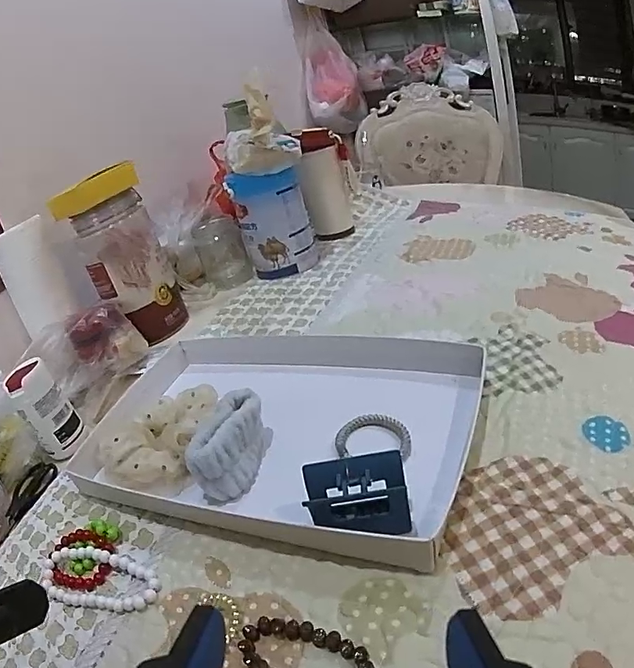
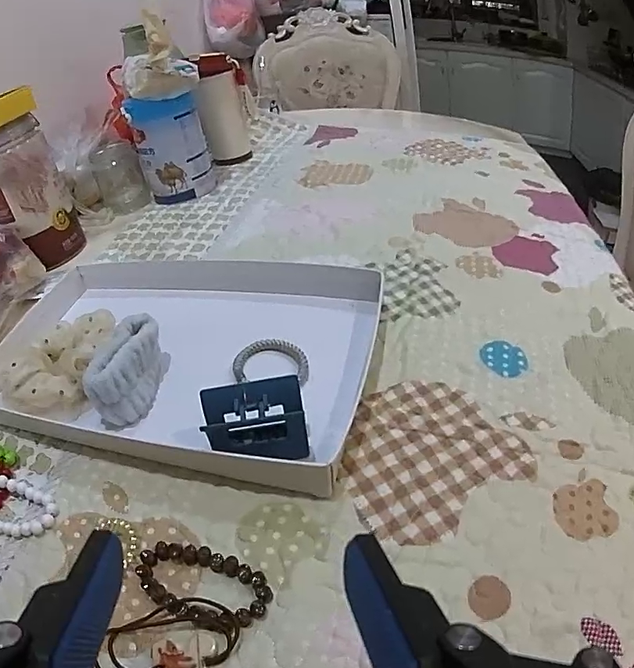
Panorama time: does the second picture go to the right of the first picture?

yes

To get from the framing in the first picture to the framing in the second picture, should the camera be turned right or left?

right

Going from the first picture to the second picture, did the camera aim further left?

no

